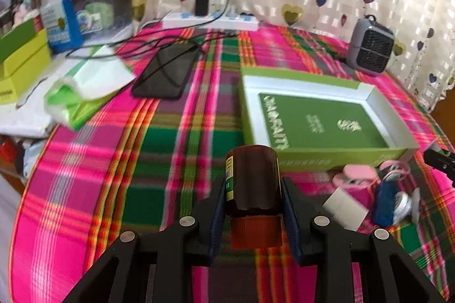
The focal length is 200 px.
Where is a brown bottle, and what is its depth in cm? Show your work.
Pixel: (254, 180)
Opposite edges: (225, 197), (281, 197)
Size in the image = 281 - 225 = 56 px
Physical size: about 2.9 cm
Distance from the camera = focal length * physical size / size in the image = 200 * 2.9 / 56 = 10.4 cm
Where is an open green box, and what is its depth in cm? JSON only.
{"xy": [318, 151], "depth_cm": 17.1}
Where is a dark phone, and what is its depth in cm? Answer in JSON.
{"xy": [167, 72], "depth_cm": 27.1}
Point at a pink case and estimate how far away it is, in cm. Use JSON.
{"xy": [354, 173], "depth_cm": 17.6}
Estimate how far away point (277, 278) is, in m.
0.121
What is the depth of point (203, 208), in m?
0.085
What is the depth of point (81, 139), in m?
0.172
